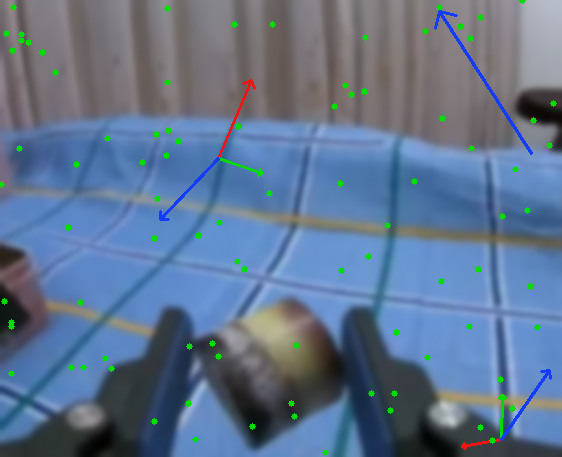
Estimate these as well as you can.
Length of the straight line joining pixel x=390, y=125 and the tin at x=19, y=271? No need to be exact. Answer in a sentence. The vector from pixel x=390, y=125 to the tin at x=19, y=271 has a length of 1.74 metres.
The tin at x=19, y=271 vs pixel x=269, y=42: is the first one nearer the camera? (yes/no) Yes.
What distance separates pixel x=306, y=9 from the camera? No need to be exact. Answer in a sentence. Looking through the camera, pixel x=306, y=9 is about 1.39 metres away.
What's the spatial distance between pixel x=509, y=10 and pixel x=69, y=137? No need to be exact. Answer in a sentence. The 3D distance between pixel x=509, y=10 and pixel x=69, y=137 comes to 2.30 metres.
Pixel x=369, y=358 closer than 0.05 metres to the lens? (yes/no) No.
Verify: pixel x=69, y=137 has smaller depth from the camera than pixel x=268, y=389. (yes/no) No.
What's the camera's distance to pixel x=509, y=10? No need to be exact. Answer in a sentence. The camera sees pixel x=509, y=10 at a depth of 2.09 metres.
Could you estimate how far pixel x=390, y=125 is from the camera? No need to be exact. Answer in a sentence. The distance between the camera and pixel x=390, y=125 comes out to 1.85 metres.
